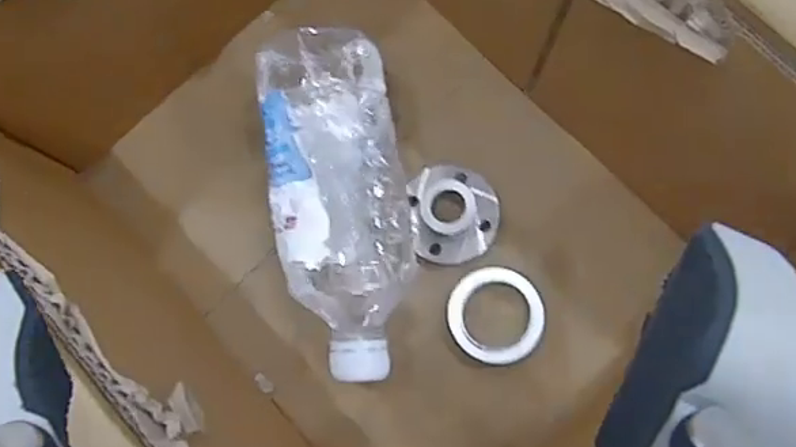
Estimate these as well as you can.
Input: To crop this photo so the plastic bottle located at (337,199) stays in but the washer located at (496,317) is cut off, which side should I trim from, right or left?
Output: right
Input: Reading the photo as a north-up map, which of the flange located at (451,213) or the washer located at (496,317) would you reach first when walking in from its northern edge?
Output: the flange
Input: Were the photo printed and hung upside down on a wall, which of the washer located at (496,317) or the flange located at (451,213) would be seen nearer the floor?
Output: the flange
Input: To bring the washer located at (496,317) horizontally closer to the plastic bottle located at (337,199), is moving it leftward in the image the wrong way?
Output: no
